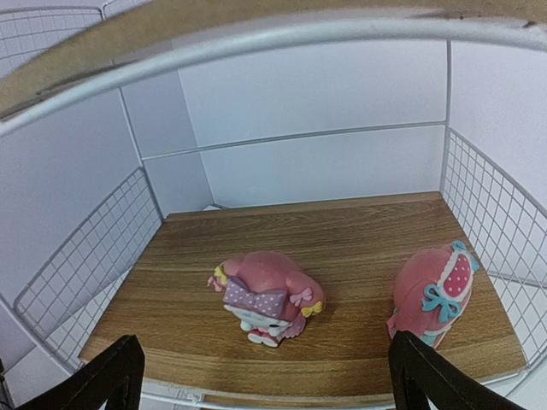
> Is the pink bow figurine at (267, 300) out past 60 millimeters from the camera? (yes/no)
Yes.
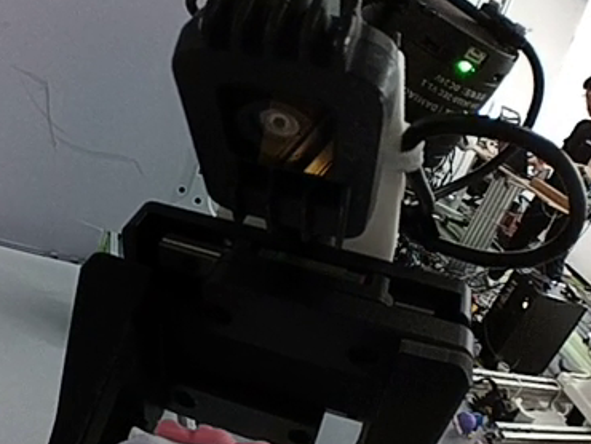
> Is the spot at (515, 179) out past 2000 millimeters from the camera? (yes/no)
Yes.
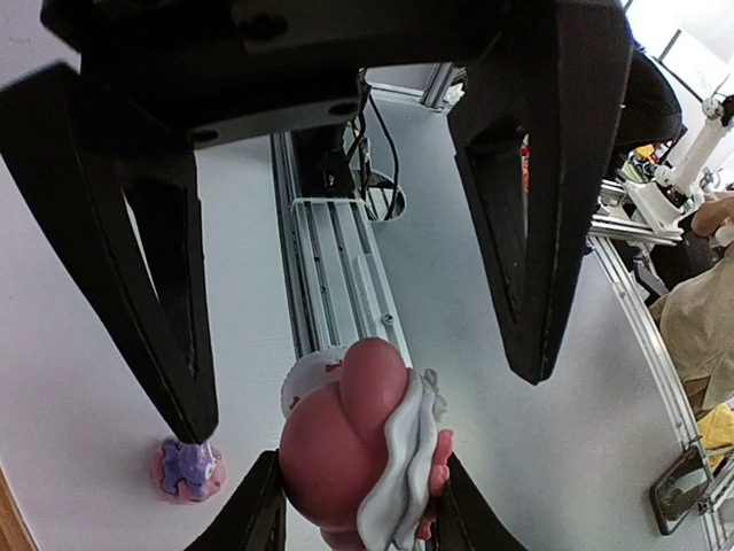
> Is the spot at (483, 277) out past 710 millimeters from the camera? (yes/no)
No.
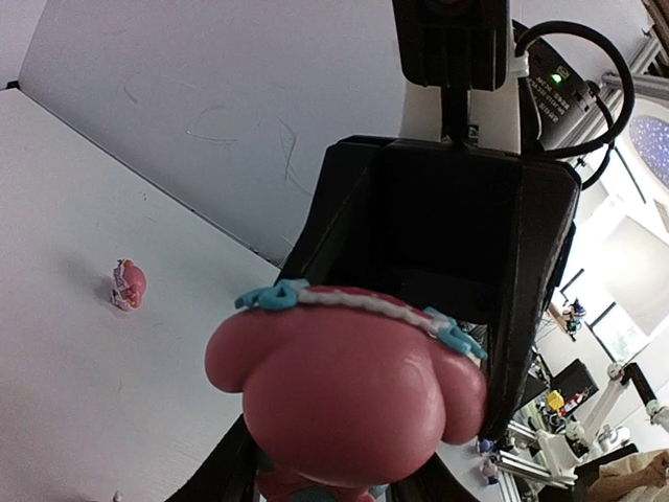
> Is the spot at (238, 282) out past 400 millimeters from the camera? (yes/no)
Yes.
